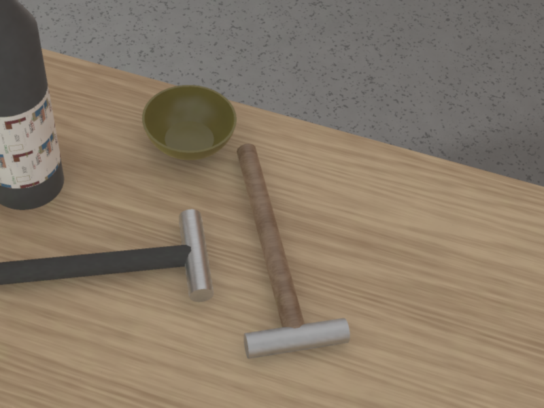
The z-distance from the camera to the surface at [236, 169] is 104 cm.
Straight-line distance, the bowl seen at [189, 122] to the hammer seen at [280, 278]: 28 cm.
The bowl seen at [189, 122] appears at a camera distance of 108 cm.
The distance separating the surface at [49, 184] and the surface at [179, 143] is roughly 17 cm.
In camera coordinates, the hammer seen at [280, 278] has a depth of 91 cm.
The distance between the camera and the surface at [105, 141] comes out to 105 cm.
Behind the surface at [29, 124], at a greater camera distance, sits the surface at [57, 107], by 21 cm.
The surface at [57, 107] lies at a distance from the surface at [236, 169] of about 25 cm.
